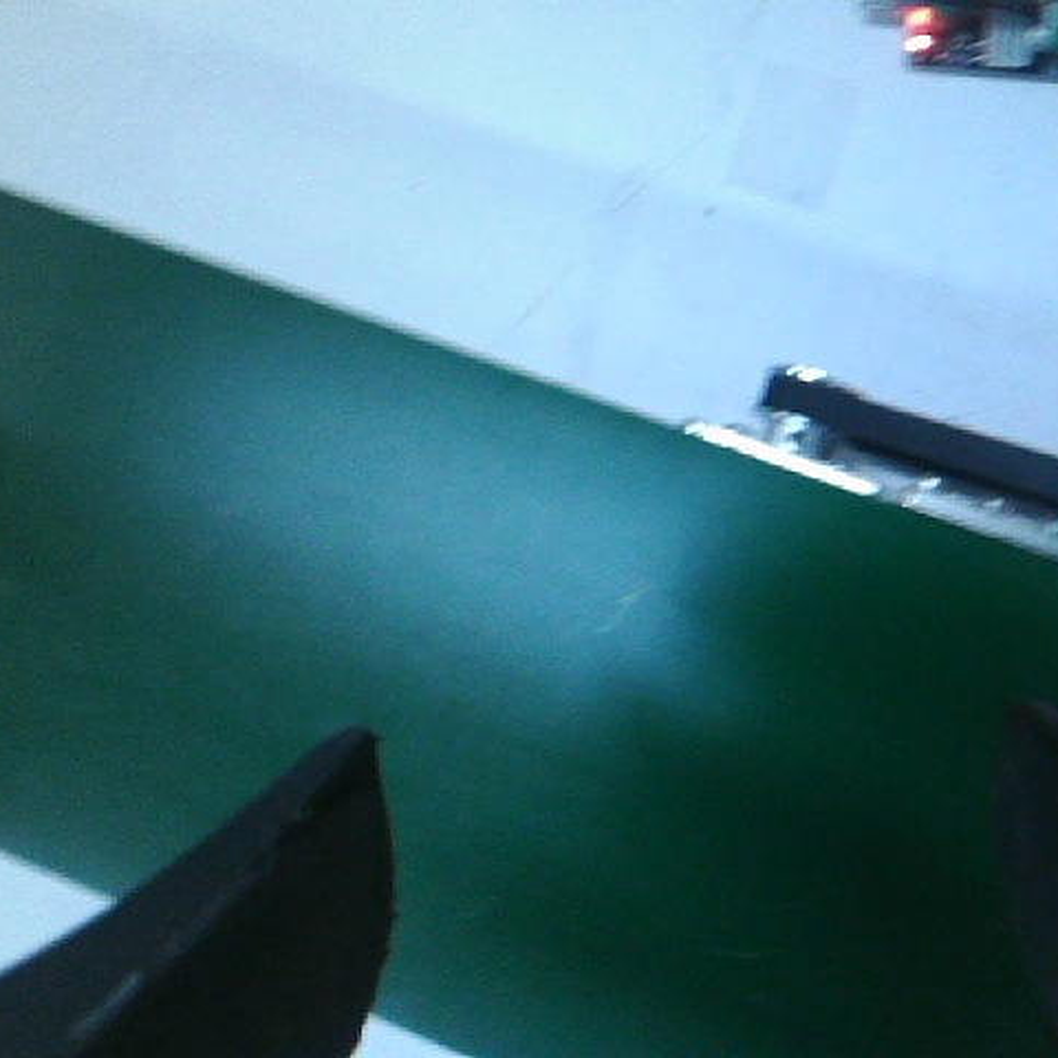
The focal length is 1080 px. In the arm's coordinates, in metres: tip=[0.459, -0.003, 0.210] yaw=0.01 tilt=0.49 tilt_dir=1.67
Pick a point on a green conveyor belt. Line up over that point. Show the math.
Green conveyor belt: pixel (682, 688)
Spot straight below the gripper: (727, 723)
Error right in the image ≈ -0.010 m
Error up in the image ≈ 0.007 m
Image right, in the arm's axes = (cos(yaw), sin(yaw)) = (cos(0.01), sin(0.01)) = (1.000, 0.010)
Image up, in the arm's axes = (-sin(yaw), cos(yaw)) = (-0.010, 1.000)
Move = error right * image right + error up * image up = -0.010 * (1.000, 0.010) + 0.007 * (-0.010, 1.000) = (-0.010, 0.007) m
New position = tip + move = (0.459, -0.003) + (-0.010, 0.007) = (0.449, 0.004) m
Length of the move = sqrt((-0.010)^2 + 0.007^2) = 0.012 m
Lined up already (within 0.02 m)? 0.012 < 0.02, so yes
